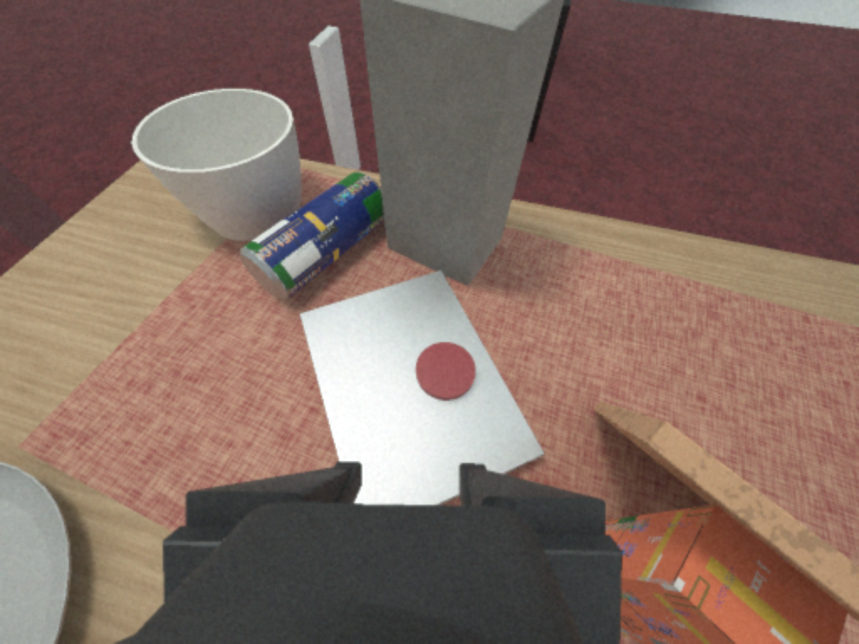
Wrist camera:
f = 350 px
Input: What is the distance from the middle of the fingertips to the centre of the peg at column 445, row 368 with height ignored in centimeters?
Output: 9.2
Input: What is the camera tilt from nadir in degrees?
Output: 32
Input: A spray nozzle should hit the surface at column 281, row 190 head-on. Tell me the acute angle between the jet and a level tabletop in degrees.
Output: 12
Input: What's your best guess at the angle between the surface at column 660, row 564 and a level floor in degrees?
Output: 90
